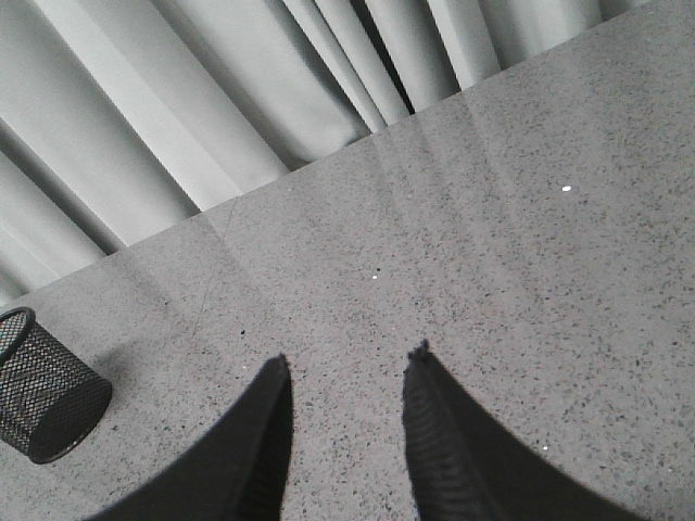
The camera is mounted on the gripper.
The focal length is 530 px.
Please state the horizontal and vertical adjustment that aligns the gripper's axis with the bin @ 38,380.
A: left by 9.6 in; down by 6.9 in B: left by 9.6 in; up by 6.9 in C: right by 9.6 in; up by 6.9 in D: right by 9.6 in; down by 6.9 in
A: left by 9.6 in; down by 6.9 in
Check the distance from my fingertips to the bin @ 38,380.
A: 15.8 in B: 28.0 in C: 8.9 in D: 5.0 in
A: 15.8 in
